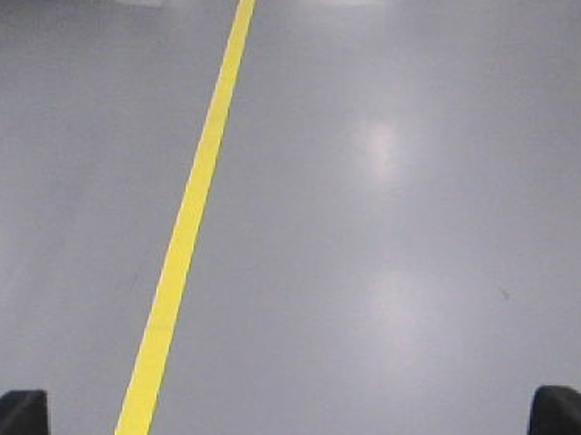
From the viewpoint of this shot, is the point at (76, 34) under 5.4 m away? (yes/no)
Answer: Yes.
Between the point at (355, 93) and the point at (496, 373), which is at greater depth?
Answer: The point at (355, 93) sits farther back.
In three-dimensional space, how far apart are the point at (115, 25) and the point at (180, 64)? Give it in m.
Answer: Around 0.36 m.
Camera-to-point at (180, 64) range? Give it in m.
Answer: Roughly 2.41 m from the viewpoint.
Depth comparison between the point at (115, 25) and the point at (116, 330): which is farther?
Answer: My answer is the point at (115, 25).
